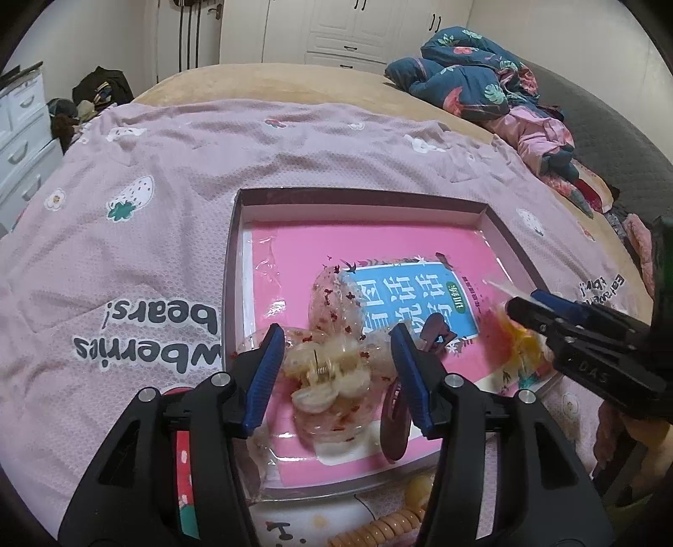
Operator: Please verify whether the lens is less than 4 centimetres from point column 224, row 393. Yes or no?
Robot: No.
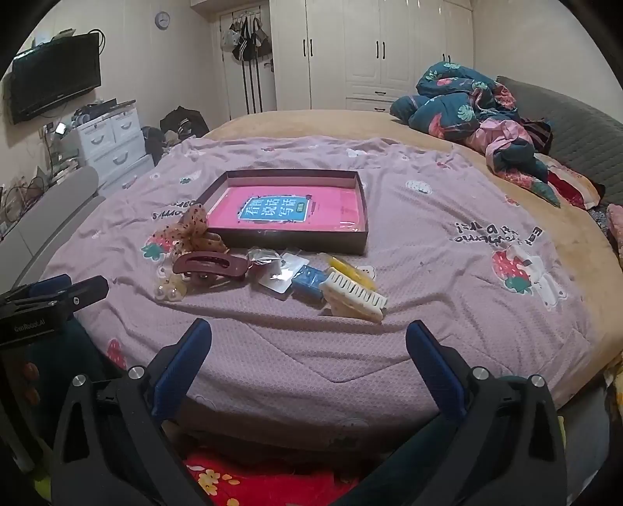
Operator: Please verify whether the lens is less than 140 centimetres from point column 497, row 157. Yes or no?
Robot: Yes.
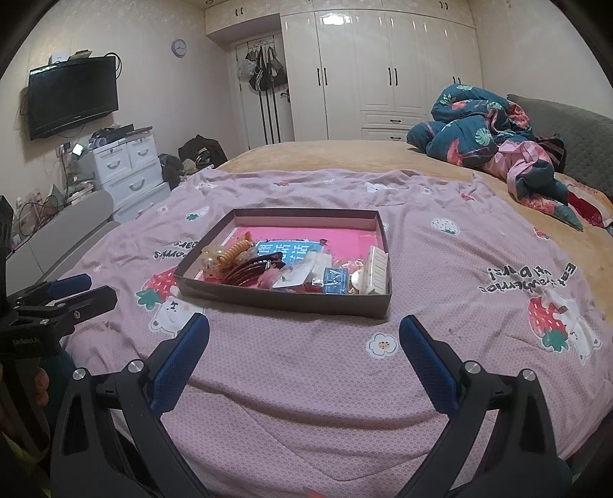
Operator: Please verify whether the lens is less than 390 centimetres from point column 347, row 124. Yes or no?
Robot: Yes.
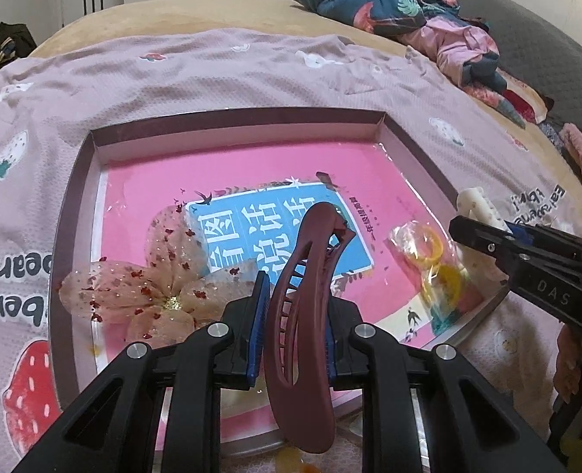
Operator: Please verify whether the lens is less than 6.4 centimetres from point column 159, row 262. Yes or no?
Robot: No.
